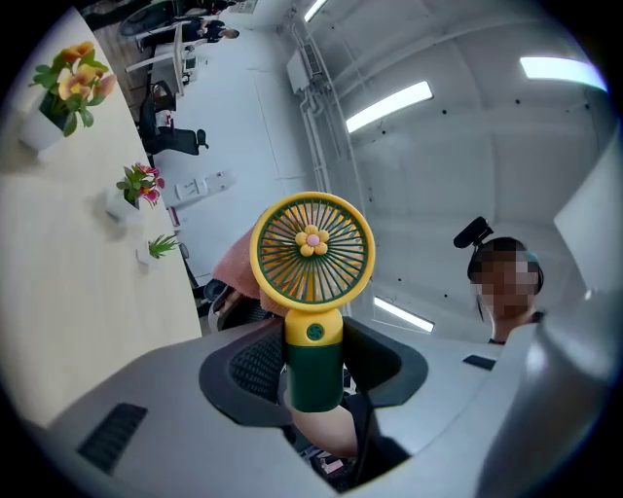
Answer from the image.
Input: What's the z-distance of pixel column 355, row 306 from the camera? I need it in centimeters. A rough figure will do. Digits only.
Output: 387
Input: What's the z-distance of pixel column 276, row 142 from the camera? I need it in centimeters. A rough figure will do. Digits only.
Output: 261
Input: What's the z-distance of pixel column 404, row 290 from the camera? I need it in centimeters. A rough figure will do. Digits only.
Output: 319
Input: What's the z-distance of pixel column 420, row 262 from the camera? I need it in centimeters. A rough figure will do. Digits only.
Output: 267
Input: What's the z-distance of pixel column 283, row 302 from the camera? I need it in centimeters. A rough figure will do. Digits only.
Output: 8
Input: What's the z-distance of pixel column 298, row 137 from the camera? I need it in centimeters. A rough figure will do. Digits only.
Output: 283
